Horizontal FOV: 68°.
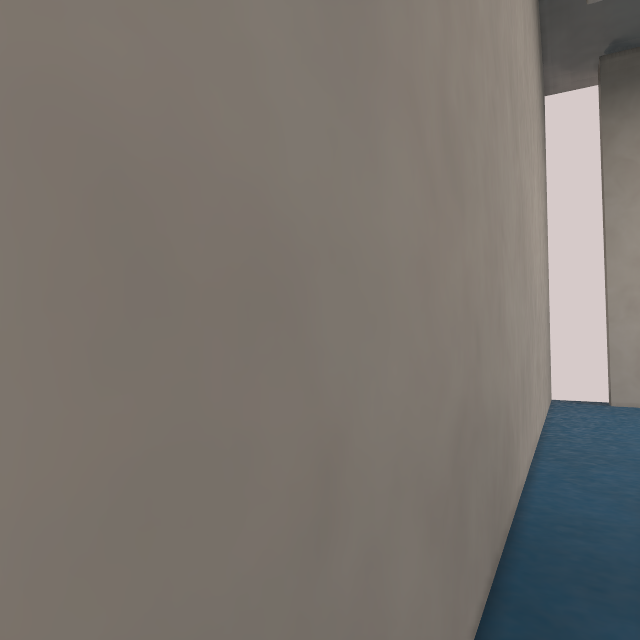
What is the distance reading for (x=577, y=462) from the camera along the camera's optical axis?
2.078 metres

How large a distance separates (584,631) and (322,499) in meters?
0.735

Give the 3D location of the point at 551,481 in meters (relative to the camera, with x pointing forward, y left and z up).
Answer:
(1.724, -0.842, -0.588)

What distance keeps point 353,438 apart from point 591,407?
550.2 centimetres

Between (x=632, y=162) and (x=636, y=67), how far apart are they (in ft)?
3.618

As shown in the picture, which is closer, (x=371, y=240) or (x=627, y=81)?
(x=371, y=240)

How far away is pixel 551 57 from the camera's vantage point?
5.587 meters

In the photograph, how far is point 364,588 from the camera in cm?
33.6

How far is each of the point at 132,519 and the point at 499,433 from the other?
1.035 meters

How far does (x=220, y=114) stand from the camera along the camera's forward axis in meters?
0.204

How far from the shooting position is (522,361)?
1.730 meters

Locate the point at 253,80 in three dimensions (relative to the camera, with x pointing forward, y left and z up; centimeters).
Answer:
(22.7, 3.2, 11.5)

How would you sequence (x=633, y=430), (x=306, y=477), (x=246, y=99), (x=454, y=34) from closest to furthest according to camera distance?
(x=246, y=99)
(x=306, y=477)
(x=454, y=34)
(x=633, y=430)

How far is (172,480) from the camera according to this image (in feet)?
0.571

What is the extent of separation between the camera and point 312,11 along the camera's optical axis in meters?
0.284

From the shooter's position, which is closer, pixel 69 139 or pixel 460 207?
pixel 69 139

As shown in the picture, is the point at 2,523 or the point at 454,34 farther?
the point at 454,34

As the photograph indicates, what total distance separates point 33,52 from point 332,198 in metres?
0.193

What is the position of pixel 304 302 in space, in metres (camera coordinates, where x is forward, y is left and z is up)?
(0.267, 0.009, 0.010)

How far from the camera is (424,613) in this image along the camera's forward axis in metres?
0.475

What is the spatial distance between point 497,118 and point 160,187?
3.944 ft

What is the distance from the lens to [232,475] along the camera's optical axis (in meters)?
0.206

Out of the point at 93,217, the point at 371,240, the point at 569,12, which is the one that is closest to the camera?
the point at 93,217
